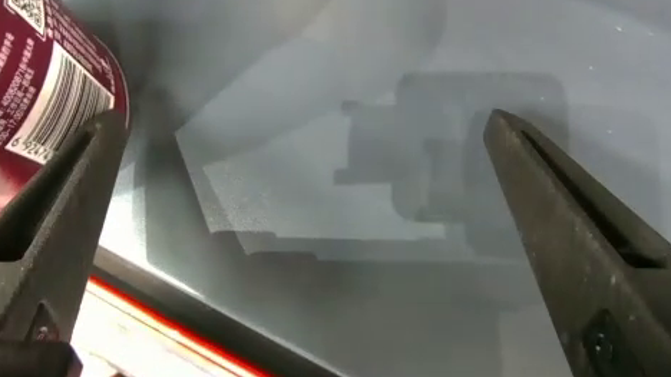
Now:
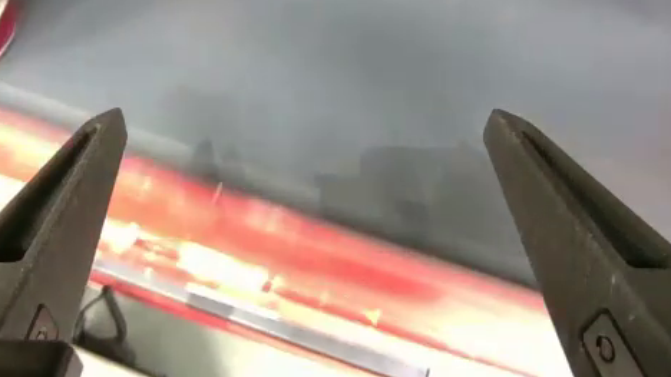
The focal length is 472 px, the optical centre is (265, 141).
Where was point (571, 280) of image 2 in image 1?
on the gripper
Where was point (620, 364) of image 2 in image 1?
on the gripper
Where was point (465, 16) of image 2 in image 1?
out of view
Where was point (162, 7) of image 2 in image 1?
[304, 116]
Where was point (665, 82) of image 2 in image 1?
out of view
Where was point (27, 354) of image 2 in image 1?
on the gripper
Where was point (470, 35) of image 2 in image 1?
out of view
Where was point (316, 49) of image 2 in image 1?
hidden
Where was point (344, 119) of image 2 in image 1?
hidden
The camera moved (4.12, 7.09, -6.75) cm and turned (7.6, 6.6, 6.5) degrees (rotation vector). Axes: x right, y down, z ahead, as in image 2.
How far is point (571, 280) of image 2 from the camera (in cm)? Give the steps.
Same point in image 1: it moves with the camera, so can't triangulate
Estimated depth ≈ 8.5 cm
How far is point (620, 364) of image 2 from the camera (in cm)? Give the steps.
Same point in image 1: it moves with the camera, so can't triangulate
Estimated depth ≈ 7.2 cm
